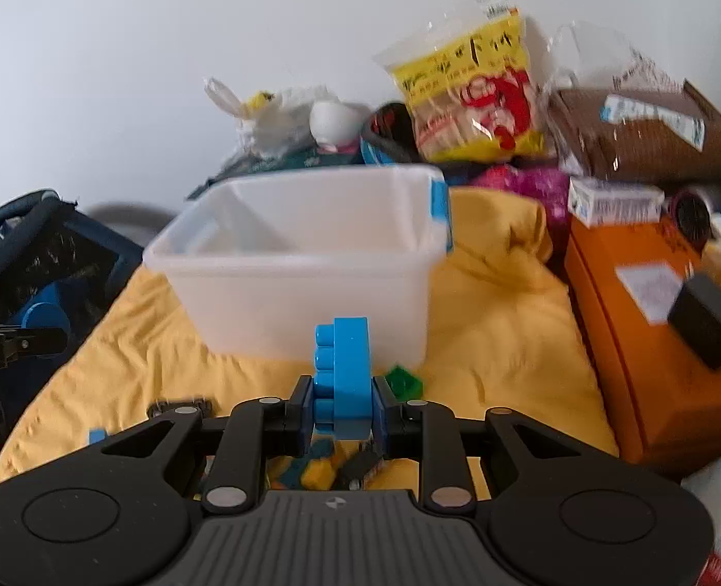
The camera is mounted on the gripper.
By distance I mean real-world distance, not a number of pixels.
[INFO] the spot at pixel column 96, row 22–the spot at pixel column 153, row 164 distance: 44.7 cm
[INFO] the spot at pixel column 116, row 537 depth: 3.9 cm
[INFO] more distant: the spot at pixel column 418, row 34 or the spot at pixel column 610, row 356: the spot at pixel column 418, row 34
